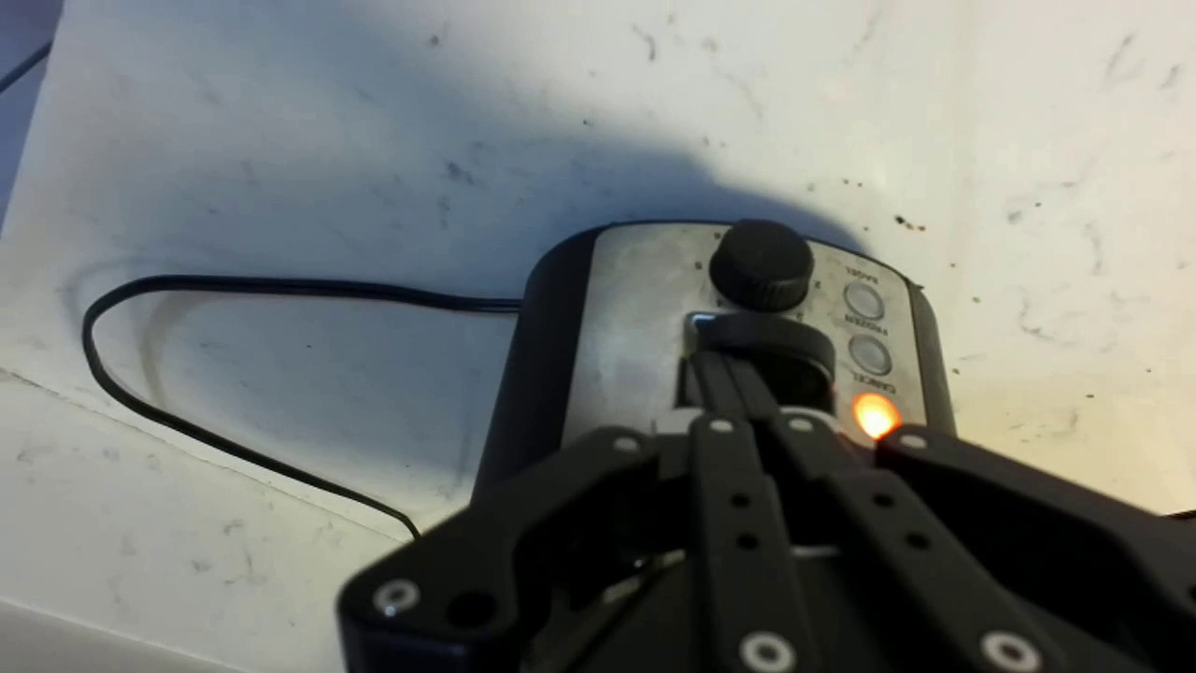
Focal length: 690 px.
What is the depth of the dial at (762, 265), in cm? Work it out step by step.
True size ≈ 2.8 cm
Endpoints: (714, 252), (810, 279)
Size in pixels = sqrt((810 - 714)^2 + (279 - 252)^2) = 100 px
Distance = focal length * true size / size in pixels = 690 * 2.8 / 100 = 19.3 cm
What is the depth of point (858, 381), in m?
0.188
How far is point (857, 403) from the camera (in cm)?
18.3
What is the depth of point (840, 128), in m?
0.199
